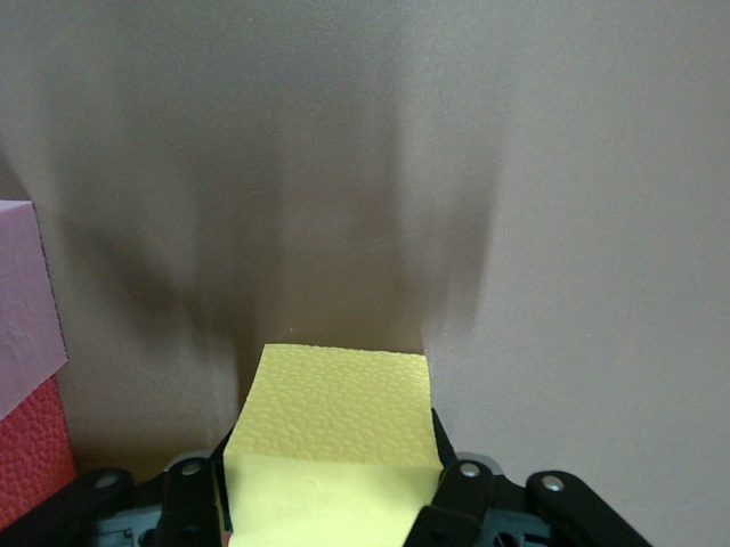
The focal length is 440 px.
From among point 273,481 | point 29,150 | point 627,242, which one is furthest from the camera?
point 627,242

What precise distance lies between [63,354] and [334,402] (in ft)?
0.332

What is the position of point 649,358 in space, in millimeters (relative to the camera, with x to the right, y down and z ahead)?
(111, 32, 173)

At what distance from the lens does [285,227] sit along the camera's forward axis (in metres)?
0.147

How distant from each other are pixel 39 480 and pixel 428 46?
0.636 ft

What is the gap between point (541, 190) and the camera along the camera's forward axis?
0.148 meters

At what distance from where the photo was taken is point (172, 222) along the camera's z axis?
5.67 inches

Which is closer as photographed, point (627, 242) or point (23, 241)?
point (23, 241)

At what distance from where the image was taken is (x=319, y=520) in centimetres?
11.8

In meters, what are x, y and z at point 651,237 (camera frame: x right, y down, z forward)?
(0.101, -0.015, 0.156)

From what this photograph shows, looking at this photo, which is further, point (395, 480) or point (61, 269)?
point (61, 269)

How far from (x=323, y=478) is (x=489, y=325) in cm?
8.3

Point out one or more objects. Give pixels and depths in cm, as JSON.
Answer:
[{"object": "yellow block", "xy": [337, 399], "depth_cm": 13.4}]

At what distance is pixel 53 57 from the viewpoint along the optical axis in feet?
0.414

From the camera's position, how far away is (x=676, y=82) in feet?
0.454

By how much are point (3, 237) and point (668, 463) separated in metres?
0.263

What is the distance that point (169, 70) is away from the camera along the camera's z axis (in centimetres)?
12.9

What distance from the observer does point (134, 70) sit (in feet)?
0.421
